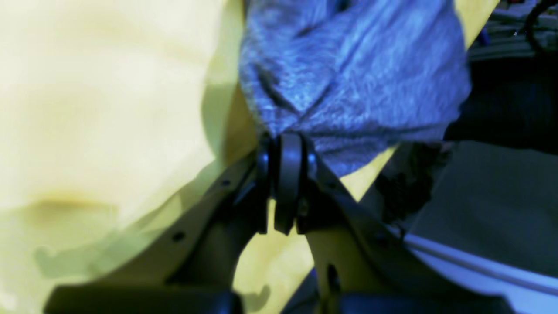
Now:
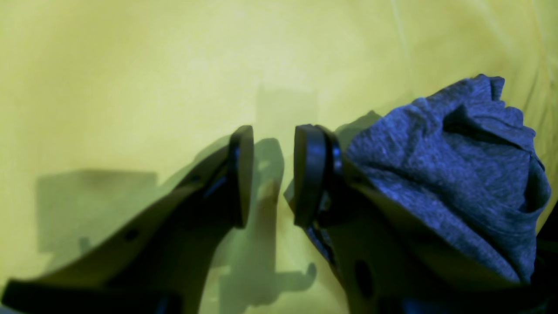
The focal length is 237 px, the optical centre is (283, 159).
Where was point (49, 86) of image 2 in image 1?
out of view
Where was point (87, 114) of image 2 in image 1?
out of view
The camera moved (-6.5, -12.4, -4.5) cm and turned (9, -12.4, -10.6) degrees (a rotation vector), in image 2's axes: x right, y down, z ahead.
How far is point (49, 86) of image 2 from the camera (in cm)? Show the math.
Match in image 1: out of view, so can't triangulate
Depth by eye ≈ 10.8 cm
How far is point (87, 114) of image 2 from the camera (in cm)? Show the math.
Match in image 1: out of view, so can't triangulate
Depth by eye ≈ 11.4 cm
